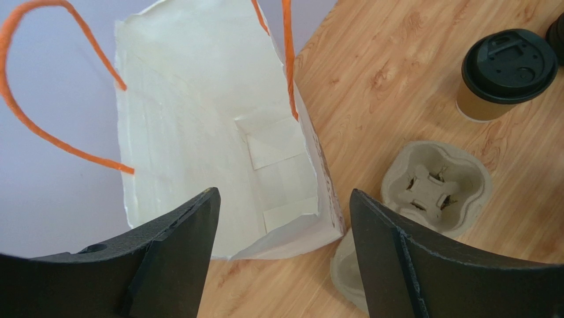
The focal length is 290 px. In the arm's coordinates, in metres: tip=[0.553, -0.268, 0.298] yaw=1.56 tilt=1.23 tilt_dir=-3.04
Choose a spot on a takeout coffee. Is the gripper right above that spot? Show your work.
Takeout coffee: pixel (506, 73)
Where the gripper would land: (344, 240)
Gap right in the image ≈ 0.195 m
Gap up in the image ≈ 0.165 m
Image right, in the arm's axes = (cos(yaw), sin(yaw)) = (cos(1.56), sin(1.56)) = (0.011, 1.000)
Image up, in the arm's axes = (-sin(yaw), cos(yaw)) = (-1.000, 0.011)
Move = gap right × image right + gap up × image up = 0.195 × (0.011, 1.000) + 0.165 × (-1.000, 0.011) = (-0.163, 0.197) m
Goal = tip + move = (0.553, -0.268) + (-0.163, 0.197) = (0.390, -0.071) m
Length of the move = √((-0.163)² + 0.197²) = 0.256 m
Lined up (within 0.02 m)? 0.256 ≥ 0.02, so no
